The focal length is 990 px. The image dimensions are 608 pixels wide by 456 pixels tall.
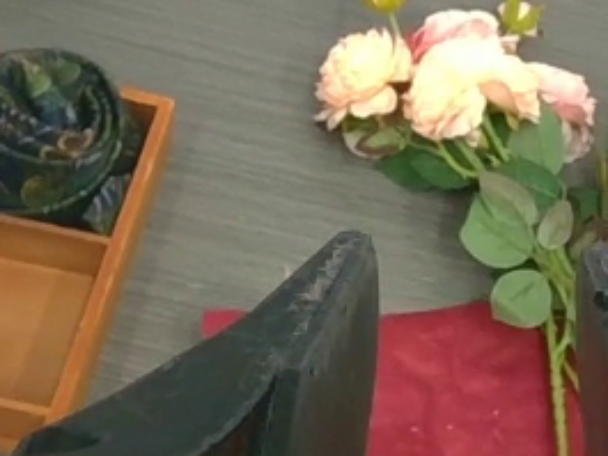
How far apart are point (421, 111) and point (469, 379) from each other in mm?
147

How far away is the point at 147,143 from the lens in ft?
1.722

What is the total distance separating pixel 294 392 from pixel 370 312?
49 mm

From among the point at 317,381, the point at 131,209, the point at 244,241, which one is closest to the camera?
the point at 317,381

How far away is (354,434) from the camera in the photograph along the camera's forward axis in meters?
0.124

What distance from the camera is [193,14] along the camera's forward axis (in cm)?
62.6

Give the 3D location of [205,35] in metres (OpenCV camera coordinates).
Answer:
(-0.058, -0.119, 0.621)

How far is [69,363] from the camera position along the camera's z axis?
0.469m

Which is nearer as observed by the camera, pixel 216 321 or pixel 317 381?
pixel 317 381

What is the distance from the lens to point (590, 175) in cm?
61.1

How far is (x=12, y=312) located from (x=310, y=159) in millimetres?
179

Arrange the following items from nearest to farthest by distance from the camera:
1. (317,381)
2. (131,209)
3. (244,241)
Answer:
(317,381)
(131,209)
(244,241)

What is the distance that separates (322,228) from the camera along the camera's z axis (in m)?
0.573

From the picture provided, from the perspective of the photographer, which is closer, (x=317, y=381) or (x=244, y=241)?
(x=317, y=381)

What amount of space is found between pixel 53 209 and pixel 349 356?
394mm

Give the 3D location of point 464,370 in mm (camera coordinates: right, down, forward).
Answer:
(88, 76, 537)

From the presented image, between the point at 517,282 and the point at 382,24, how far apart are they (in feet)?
0.700

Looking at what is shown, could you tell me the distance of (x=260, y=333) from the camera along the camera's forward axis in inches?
4.25

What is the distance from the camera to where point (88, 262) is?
514 mm

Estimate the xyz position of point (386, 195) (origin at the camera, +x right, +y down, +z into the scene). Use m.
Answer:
(0.050, -0.019, 0.586)

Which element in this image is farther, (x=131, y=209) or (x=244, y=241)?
(x=244, y=241)

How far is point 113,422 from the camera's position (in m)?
0.085
